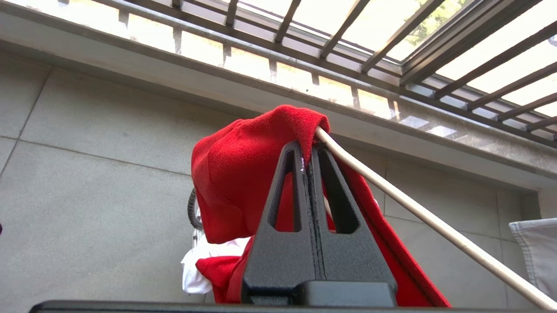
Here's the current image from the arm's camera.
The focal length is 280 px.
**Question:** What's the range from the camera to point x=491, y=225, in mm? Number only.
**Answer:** 1287

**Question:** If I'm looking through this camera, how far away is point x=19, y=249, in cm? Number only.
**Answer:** 71

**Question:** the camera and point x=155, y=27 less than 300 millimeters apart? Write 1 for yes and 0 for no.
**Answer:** 0

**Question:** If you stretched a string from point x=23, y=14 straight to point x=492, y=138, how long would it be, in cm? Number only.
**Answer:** 143

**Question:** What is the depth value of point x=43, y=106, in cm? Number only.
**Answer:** 78

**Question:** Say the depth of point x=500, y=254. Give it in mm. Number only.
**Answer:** 1268

